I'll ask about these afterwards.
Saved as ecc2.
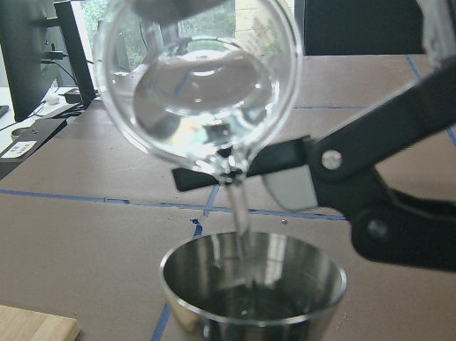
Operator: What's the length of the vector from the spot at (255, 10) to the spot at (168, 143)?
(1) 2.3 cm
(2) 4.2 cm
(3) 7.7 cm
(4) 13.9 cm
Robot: 2
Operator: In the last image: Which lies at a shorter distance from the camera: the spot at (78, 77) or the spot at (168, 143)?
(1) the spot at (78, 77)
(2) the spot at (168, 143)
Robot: 2
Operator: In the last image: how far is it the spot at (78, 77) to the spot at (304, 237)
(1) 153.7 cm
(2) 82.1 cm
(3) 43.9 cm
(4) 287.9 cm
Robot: 2
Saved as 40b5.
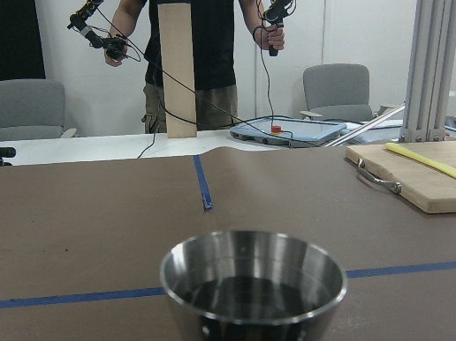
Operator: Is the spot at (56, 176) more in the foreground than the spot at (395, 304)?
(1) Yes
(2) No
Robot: 2
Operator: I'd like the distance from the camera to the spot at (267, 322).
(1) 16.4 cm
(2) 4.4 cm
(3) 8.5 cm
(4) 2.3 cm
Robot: 1
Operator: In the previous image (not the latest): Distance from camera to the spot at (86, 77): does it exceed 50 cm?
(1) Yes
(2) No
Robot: 1
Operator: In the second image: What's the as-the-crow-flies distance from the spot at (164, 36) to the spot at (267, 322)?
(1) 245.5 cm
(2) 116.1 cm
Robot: 2
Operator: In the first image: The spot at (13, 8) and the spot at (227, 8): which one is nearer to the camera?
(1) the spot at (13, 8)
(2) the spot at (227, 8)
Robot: 2
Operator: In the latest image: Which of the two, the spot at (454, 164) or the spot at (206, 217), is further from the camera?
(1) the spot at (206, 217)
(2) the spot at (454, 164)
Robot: 2
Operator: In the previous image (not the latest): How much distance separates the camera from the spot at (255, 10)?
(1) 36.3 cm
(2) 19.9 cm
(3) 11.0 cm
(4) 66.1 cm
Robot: 3
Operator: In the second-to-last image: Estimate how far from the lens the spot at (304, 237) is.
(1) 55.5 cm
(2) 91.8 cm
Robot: 1
